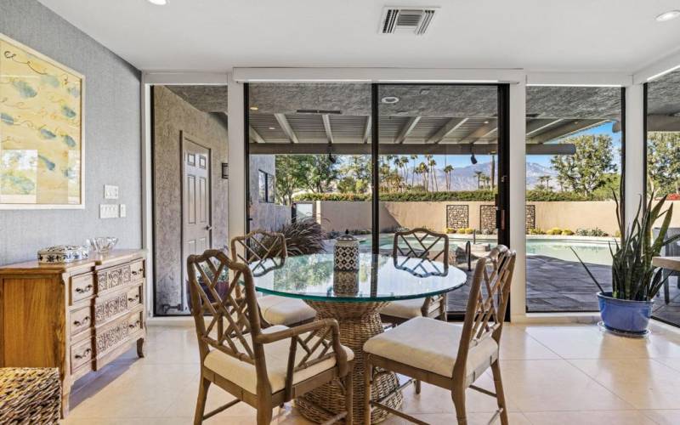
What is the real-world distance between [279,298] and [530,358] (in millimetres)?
2017

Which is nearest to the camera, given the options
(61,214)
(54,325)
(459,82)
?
(54,325)

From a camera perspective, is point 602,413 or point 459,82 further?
point 459,82

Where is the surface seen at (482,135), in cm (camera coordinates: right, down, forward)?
(150, -81, 369)

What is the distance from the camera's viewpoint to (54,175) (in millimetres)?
2334

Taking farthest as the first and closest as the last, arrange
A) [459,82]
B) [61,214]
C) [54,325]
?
[459,82] → [61,214] → [54,325]

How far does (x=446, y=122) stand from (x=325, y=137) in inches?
52.1

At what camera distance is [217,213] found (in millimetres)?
5191

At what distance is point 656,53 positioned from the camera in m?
3.13

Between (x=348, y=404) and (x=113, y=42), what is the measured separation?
126 inches

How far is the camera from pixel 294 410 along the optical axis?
79.5 inches

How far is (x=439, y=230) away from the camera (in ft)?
12.2

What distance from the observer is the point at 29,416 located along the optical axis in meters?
1.34

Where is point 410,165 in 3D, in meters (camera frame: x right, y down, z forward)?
(0.74, -0.49, 3.65)

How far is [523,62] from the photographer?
3307mm

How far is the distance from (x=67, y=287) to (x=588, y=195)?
5.16 meters

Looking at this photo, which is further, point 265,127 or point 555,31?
point 265,127

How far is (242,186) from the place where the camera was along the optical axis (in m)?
3.49

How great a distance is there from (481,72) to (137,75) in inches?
133

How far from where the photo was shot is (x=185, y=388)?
2.31m

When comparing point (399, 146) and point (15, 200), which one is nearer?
point (15, 200)

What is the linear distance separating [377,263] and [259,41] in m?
2.03

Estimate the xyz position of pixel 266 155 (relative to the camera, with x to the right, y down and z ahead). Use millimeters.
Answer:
(-793, -609, 3770)
